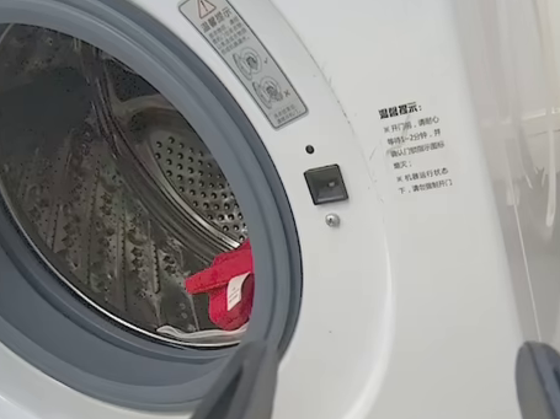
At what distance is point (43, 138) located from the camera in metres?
0.636

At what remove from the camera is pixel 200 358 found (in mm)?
503

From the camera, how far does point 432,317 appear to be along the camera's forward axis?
319 millimetres

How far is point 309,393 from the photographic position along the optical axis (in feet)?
1.348

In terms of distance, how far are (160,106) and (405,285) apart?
47.0 cm

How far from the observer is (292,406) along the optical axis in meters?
0.424

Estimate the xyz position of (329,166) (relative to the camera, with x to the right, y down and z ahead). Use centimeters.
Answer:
(2.7, -2.2, 32.5)

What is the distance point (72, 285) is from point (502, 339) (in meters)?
0.391

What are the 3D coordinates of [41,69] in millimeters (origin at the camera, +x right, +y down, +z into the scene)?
(-216, -127, 605)

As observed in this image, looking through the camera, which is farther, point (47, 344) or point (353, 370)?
point (47, 344)

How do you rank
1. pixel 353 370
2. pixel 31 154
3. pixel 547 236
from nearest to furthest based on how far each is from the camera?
1. pixel 353 370
2. pixel 547 236
3. pixel 31 154

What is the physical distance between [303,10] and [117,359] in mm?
353

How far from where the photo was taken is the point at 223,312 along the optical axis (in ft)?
1.665

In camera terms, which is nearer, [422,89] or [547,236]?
[422,89]

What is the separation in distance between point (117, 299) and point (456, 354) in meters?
0.370

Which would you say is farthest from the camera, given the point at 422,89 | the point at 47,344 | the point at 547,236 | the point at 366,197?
the point at 47,344

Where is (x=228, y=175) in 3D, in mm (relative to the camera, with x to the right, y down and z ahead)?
(-28, -18, 351)

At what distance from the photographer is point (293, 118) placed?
323 mm

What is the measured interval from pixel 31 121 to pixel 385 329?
0.413 m

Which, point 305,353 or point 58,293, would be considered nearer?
point 305,353

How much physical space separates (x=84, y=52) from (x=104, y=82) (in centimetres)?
4.9

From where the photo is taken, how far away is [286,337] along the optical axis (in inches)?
15.70

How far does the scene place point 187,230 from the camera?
2.425 ft
